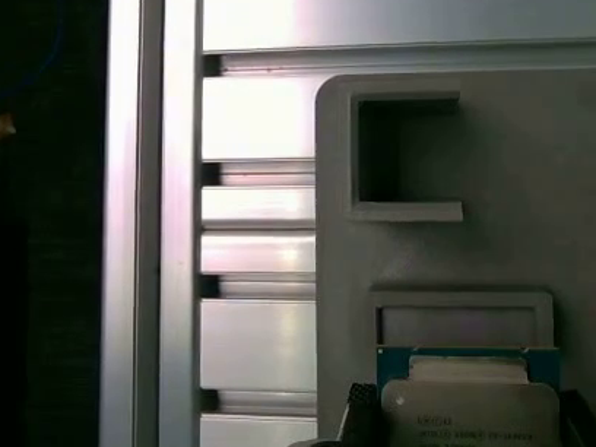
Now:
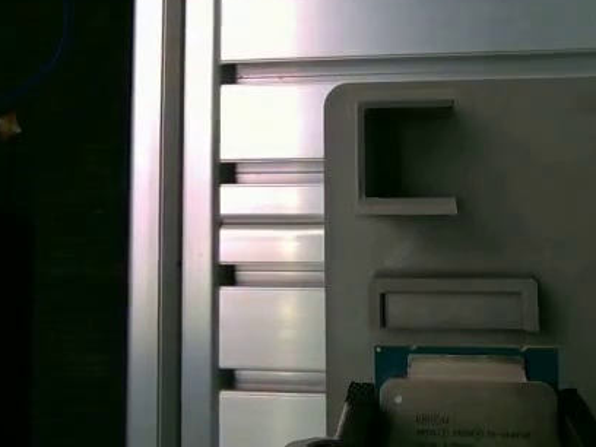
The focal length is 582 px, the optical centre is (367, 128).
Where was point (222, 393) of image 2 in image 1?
[203, 416]
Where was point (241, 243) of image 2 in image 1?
[225, 251]
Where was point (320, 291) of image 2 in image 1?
[311, 304]
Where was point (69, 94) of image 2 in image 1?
[64, 93]
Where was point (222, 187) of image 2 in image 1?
[204, 190]
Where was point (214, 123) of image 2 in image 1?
[195, 119]
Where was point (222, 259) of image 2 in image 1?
[204, 268]
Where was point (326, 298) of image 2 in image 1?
[317, 312]
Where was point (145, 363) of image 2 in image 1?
[119, 382]
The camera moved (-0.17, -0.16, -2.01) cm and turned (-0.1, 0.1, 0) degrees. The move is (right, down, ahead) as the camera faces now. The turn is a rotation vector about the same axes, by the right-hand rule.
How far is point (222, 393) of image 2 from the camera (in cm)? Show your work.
Match in image 1: (203, 416)
Lens distortion: small
Corrected for the turn = (203, 416) rotated by (0.1, -0.1, 0) degrees = (202, 415)
Shift in y = 415 − 393 = 22 px
Pixels from centre = 415 − 128 = 287 px
Depth = (focal length × move down − pixels from centre × move ahead) / shift = (582 × (-0.16) − 287 × (-2.01)) / 22 = (-93.12 − (-576.87)) / 22 = 483.75 / 22 = 22.0 cm
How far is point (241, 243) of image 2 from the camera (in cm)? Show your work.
Match in image 1: (225, 251)
Lens distortion: small
Corrected for the turn = (225, 251) rotated by (0.1, -0.1, 0) degrees = (224, 250)
Shift in x = 224 − 241 = -17 px
Pixels from centre = 224 − 367 = -143 px
Depth = (focal length × move right − pixels from centre × move ahead) / shift = (582 × (-0.17) − (-143) × (-2.01)) / (-17) = (-98.94 − 287.43) / (-17) = -386.37 / (-17) = 22.7 cm
